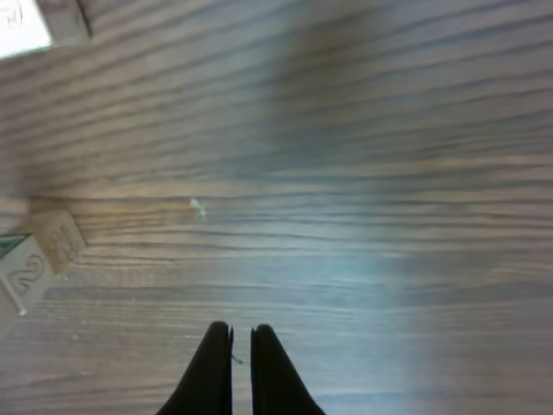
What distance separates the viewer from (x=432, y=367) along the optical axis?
0.238m

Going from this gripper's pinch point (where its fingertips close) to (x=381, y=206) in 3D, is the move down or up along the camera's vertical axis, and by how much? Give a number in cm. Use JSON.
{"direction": "up", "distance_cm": 3.5}

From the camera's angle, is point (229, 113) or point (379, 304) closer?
point (229, 113)

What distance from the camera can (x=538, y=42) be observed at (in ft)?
0.486

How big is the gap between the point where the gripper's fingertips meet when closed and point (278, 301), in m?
0.135

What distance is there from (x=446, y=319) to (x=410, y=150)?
10.6 centimetres

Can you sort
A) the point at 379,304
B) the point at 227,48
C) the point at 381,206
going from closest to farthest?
1. the point at 227,48
2. the point at 381,206
3. the point at 379,304

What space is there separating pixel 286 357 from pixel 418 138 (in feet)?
0.424

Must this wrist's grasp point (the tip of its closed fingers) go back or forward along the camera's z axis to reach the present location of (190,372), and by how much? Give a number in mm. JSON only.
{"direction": "back", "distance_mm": 27}

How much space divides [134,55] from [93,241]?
4.57 inches

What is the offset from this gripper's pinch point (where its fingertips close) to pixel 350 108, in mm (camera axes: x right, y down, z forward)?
(39, -78, 73)

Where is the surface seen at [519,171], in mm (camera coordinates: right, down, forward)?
(108, -16, 173)

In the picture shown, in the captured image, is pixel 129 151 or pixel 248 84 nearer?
pixel 248 84

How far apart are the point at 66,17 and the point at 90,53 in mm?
21

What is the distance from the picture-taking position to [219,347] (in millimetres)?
78

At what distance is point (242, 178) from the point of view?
0.190 m

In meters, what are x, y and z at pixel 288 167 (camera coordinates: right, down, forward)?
(0.006, -0.020, 0.185)

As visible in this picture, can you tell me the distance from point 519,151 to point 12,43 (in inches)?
8.48

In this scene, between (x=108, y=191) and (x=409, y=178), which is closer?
(x=409, y=178)

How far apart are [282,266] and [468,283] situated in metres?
0.099

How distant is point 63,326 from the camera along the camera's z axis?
26.5 cm

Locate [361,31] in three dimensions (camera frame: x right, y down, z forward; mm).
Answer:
(34, -71, 152)

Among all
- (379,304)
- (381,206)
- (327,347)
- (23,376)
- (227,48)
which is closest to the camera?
(227,48)

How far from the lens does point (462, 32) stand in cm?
14.9

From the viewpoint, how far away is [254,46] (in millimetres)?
159

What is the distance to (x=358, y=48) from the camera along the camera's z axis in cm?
15.6

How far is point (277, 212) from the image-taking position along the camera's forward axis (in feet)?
0.646
